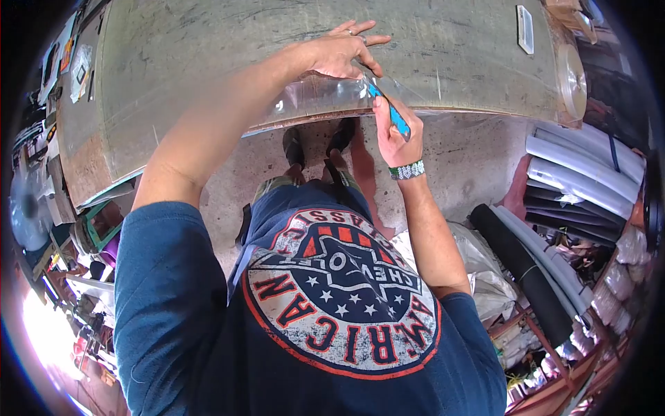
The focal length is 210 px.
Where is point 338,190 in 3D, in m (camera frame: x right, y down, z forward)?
(0.005, -0.038, 0.538)

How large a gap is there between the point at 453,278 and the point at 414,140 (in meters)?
0.234

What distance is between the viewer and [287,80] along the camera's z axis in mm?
228

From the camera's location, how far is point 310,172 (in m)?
1.251

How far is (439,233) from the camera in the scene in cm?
32.2

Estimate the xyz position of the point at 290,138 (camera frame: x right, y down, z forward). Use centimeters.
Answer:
(-25.6, -37.3, 114.1)

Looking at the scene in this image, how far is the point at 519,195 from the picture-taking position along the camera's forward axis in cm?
162.3

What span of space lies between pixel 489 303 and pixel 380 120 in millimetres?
1415

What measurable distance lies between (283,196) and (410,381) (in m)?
0.438

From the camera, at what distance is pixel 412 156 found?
0.306m

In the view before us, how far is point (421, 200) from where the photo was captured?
1.044 ft

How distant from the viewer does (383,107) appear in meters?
0.294

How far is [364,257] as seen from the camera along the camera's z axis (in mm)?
264

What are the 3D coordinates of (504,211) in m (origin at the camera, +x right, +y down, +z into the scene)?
(1.575, 0.057, 1.532)

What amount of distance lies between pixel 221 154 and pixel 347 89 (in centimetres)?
25.3

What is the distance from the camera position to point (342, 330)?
16.2cm

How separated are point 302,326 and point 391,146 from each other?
26.1cm

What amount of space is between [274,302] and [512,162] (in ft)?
7.399
